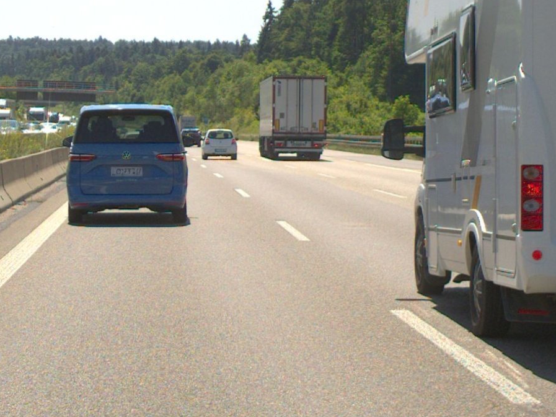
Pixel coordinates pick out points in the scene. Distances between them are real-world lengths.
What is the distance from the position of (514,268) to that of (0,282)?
6589 millimetres

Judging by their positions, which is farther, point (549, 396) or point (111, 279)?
point (111, 279)

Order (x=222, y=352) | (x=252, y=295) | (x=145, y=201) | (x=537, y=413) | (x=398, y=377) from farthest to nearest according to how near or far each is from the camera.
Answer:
(x=145, y=201) → (x=252, y=295) → (x=222, y=352) → (x=398, y=377) → (x=537, y=413)

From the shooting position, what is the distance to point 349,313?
55.7ft

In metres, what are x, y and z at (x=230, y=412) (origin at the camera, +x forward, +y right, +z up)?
(11.17, -0.25, -1.06)

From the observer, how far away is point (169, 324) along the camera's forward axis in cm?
1598

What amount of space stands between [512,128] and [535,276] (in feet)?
4.34

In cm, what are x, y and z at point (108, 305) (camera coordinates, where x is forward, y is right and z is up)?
(1737, -139, -79)

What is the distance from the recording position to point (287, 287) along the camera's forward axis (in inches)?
772

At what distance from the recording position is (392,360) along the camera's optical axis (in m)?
13.7

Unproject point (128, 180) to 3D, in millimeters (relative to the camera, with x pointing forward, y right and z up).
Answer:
(31312, -2201, 412)

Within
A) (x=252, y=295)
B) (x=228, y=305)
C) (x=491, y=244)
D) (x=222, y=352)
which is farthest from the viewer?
(x=252, y=295)

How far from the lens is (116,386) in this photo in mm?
12086

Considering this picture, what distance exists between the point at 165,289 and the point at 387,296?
78.5 inches

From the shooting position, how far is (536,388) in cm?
1239

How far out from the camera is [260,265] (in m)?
22.7

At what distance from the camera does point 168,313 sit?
1681 cm

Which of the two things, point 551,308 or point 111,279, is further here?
point 111,279

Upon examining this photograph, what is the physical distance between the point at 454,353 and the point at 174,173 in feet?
57.2

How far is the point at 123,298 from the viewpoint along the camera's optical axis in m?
18.1

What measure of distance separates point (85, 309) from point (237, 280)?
2995 millimetres

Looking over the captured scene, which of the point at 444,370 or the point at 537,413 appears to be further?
the point at 444,370

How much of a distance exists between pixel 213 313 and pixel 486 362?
143 inches
